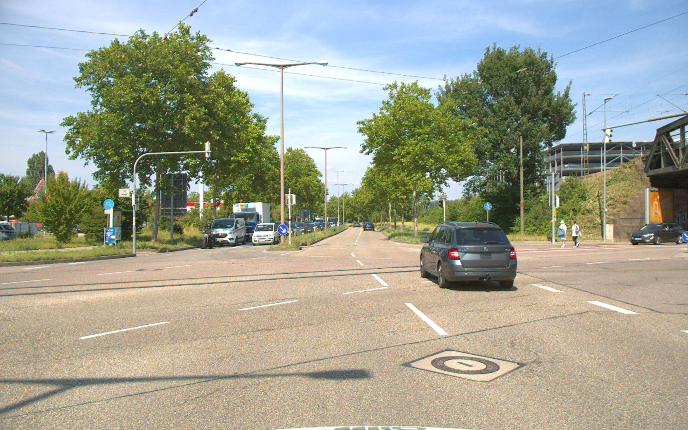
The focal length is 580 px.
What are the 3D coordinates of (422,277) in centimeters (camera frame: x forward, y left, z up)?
(1533, -194, -168)

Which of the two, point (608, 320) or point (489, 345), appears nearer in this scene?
point (489, 345)

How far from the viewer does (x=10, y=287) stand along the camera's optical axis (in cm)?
1369

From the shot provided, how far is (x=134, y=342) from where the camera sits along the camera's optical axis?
7177 mm

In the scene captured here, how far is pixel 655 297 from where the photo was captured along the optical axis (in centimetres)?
1158

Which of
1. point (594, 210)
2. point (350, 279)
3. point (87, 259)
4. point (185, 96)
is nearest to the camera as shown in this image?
point (350, 279)

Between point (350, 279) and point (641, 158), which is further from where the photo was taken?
point (641, 158)

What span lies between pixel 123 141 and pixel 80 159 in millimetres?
2972

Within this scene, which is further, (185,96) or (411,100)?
(411,100)

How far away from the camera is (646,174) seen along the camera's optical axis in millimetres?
48206

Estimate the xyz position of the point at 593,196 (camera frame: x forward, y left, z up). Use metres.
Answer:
(48.82, -20.57, 1.24)

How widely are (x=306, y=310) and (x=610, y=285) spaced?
314 inches

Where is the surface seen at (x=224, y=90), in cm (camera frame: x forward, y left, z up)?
(3846, 834, 766)

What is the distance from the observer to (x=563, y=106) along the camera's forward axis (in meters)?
54.2

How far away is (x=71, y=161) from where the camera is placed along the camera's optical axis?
35443 millimetres

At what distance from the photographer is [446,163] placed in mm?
45676

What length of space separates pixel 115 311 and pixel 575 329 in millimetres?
7287

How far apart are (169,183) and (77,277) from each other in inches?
851

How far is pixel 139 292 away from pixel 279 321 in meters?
4.96

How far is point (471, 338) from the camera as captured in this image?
7397 millimetres

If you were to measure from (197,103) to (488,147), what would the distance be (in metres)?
27.2

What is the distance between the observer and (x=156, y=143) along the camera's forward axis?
36621 mm

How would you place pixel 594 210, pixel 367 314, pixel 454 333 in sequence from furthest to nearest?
pixel 594 210 > pixel 367 314 > pixel 454 333
